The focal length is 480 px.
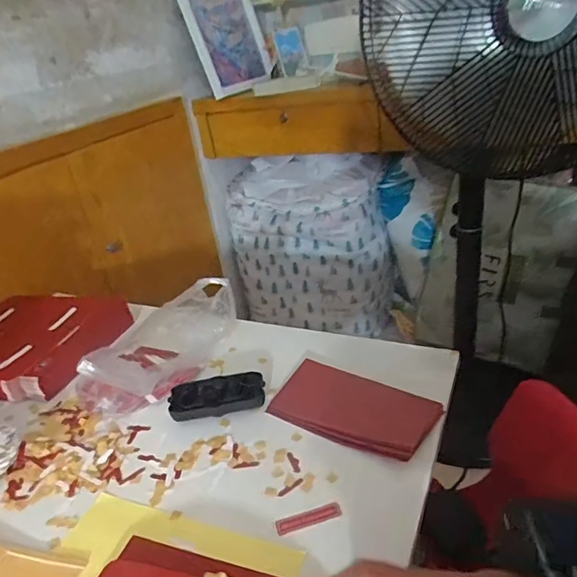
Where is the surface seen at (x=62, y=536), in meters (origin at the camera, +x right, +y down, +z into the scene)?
(-0.213, 0.233, 0.454)

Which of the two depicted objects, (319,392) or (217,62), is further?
(217,62)

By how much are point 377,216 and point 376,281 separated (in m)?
0.212

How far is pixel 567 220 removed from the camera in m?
1.102

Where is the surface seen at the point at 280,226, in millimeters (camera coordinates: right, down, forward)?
(-24, -189, 1469)

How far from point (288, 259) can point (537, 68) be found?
0.924 meters

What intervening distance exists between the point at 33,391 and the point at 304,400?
0.358 metres

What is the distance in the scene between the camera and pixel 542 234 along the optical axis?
112.3 cm

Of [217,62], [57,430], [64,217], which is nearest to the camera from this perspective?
[57,430]

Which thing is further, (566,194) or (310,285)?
(310,285)

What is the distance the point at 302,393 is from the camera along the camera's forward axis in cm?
57.4

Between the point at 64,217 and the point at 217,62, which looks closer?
the point at 64,217

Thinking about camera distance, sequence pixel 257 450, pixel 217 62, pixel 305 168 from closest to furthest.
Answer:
pixel 257 450 → pixel 217 62 → pixel 305 168

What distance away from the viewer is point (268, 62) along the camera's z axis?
1.552 meters

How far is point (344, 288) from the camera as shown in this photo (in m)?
1.501

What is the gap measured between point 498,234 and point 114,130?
97.8cm

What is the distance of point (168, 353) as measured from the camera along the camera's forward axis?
70.0 cm

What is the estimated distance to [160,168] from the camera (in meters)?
1.400

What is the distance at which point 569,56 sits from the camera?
69.7cm

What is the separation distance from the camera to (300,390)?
57.8 cm

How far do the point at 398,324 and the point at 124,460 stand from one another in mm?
1193

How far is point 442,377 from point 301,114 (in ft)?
3.220

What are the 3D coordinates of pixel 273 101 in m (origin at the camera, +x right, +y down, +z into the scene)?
(-0.041, -0.518, 1.334)
